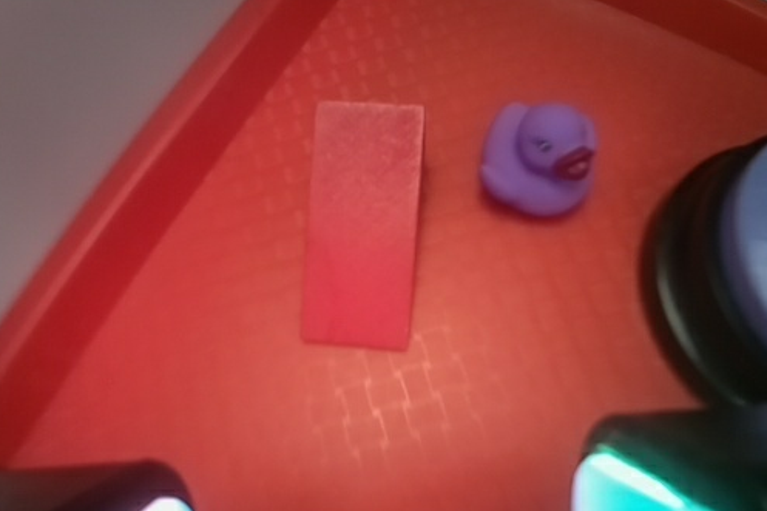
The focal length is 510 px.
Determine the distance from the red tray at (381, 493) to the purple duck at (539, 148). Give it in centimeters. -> 10.1cm
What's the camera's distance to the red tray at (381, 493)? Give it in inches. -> 5.3in
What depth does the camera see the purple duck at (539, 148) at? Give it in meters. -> 0.136m
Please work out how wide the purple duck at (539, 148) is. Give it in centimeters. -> 3.0cm
